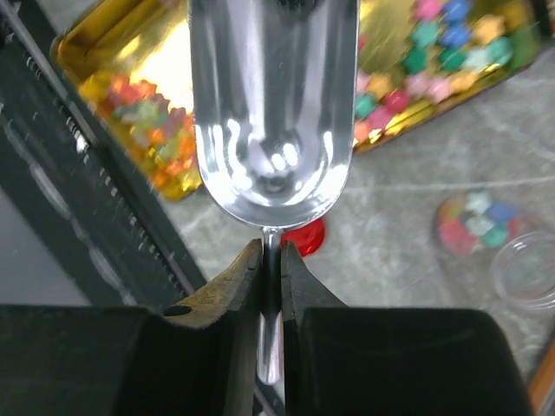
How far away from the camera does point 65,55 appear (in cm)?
30.1

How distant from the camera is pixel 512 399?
0.029m

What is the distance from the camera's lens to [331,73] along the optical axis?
0.120 metres

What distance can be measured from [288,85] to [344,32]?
0.026m

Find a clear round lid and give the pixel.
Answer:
(531, 270)

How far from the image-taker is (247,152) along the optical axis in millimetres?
124

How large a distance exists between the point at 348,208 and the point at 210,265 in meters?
0.174

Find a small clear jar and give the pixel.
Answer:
[473,225]

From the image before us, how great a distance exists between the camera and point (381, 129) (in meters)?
0.327

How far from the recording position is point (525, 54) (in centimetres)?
27.8

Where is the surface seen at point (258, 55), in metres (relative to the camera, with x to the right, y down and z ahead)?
(-0.009, -0.052, 0.116)

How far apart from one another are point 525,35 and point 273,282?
30.8cm

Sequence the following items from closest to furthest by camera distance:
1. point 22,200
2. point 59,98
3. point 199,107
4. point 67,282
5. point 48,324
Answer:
point 48,324 < point 199,107 < point 59,98 < point 22,200 < point 67,282

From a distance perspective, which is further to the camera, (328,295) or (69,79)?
(69,79)

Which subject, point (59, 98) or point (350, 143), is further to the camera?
point (59, 98)

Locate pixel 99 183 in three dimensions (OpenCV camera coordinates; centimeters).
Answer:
(-20.5, -2.5, 37.7)

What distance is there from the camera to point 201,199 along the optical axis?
14.87 inches

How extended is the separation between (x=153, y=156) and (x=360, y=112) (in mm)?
213

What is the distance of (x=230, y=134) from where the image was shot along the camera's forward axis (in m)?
0.122

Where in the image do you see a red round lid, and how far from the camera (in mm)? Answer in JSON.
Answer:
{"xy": [308, 237], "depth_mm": 380}
